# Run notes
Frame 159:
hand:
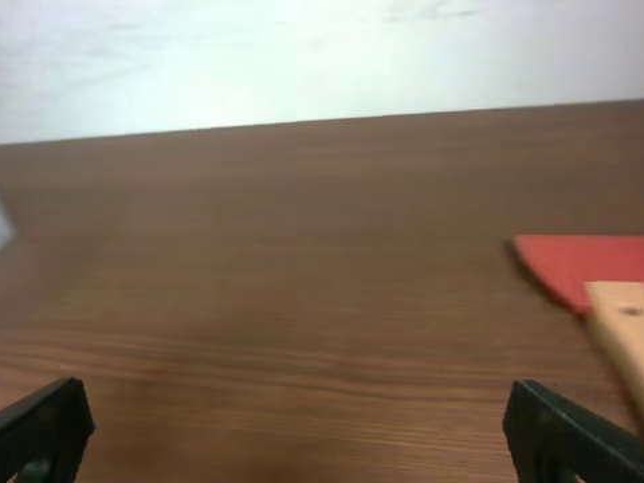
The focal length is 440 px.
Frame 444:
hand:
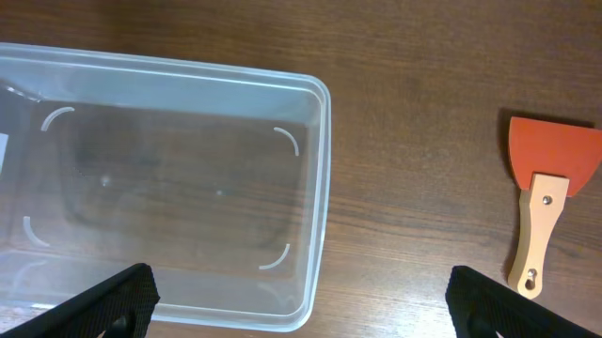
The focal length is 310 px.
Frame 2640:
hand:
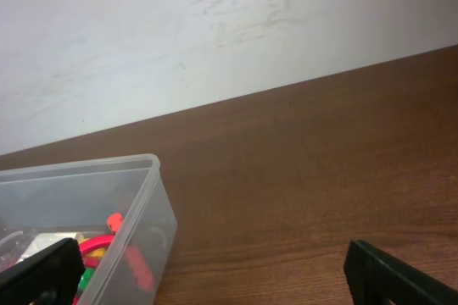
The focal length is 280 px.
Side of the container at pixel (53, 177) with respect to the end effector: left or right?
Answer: left
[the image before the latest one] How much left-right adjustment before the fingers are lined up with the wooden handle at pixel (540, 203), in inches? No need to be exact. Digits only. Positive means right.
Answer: 10
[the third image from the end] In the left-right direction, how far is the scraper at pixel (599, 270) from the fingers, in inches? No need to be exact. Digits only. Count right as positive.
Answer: 8
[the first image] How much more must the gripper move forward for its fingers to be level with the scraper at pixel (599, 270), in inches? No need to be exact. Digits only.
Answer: 7
